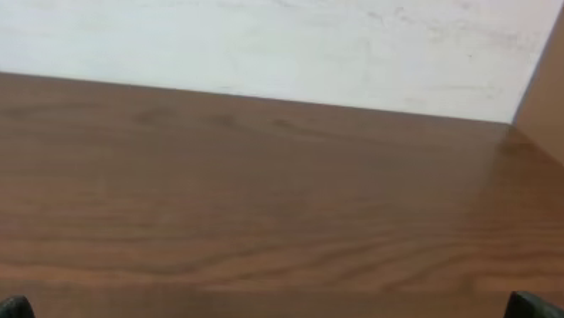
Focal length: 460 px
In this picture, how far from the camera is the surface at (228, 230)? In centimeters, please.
35.9 cm
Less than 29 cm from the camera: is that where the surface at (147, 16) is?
Nope
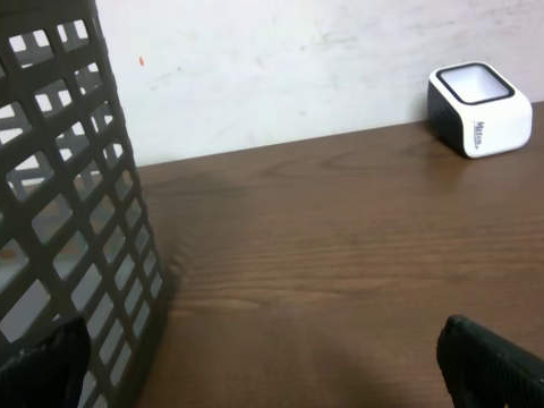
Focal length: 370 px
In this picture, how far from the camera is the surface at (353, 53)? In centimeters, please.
54.4 cm
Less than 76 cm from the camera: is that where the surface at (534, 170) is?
Yep
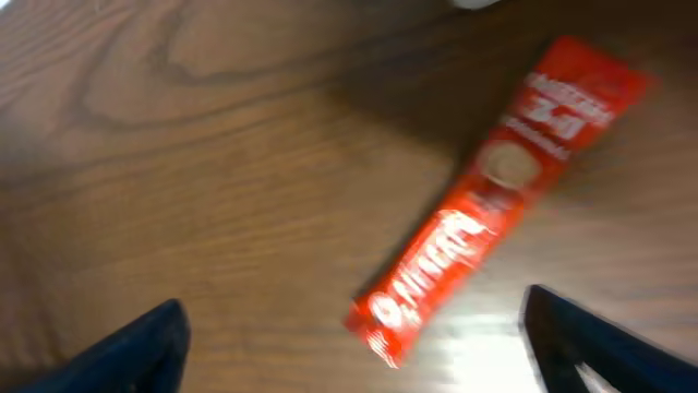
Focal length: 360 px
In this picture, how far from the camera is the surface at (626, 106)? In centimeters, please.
13.1 cm
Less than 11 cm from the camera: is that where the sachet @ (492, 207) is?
Nope
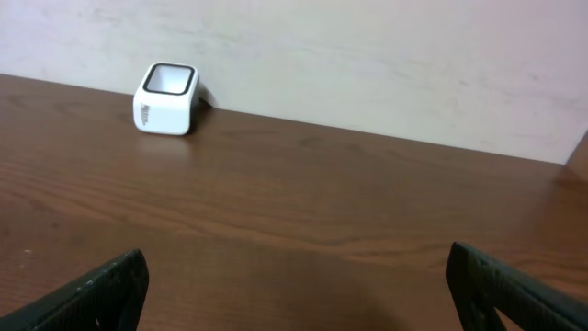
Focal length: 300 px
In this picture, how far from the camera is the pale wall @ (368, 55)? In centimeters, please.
55.2 cm
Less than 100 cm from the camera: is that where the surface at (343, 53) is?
Yep
